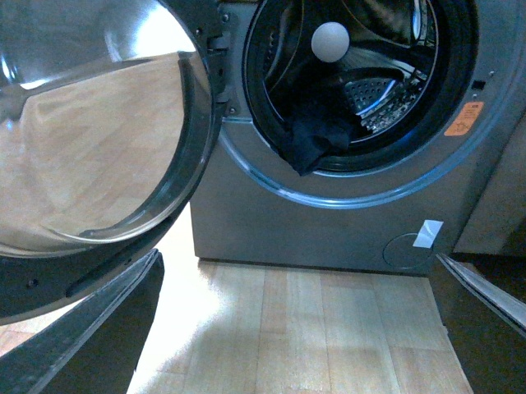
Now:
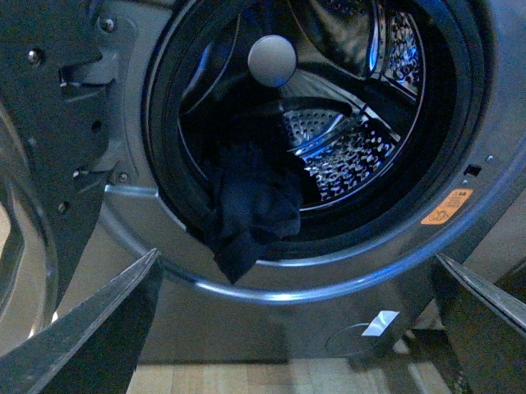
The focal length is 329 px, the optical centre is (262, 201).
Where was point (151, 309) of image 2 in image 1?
on the gripper
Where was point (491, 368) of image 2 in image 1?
on the gripper
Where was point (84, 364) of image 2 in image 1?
on the gripper
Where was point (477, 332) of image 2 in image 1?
on the gripper
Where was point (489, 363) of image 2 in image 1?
on the gripper
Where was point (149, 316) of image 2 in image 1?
on the gripper
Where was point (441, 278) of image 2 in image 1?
on the gripper
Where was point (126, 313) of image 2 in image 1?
on the gripper
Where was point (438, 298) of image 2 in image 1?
on the gripper
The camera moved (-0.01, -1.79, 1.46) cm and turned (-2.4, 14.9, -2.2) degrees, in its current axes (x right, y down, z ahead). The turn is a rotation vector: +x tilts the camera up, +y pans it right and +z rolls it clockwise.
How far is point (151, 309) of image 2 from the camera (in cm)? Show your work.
Match in image 1: it moves with the camera, so can't triangulate
Depth ≈ 9.2 cm
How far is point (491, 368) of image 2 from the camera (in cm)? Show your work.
Match in image 1: it moves with the camera, so can't triangulate
Depth ≈ 7.6 cm
